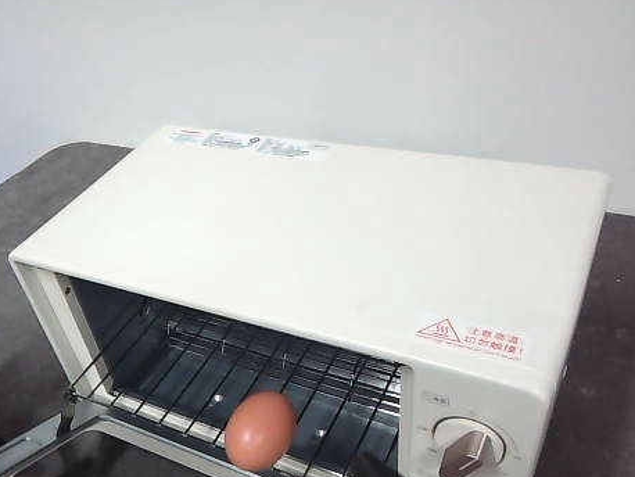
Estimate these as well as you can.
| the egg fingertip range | 0.308 m. |
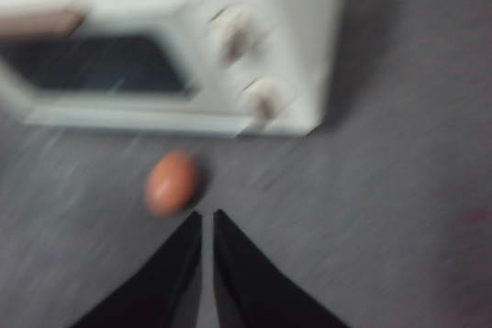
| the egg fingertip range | 0.254 m. |
